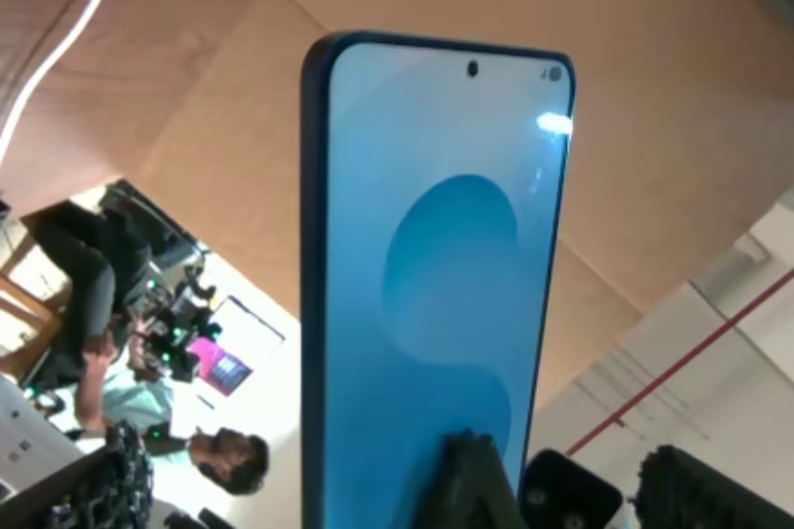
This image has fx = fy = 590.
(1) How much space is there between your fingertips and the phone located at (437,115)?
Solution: Around 7.1 cm, I'd say.
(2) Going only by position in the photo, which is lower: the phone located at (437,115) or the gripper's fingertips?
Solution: The gripper's fingertips are lower in the photo.
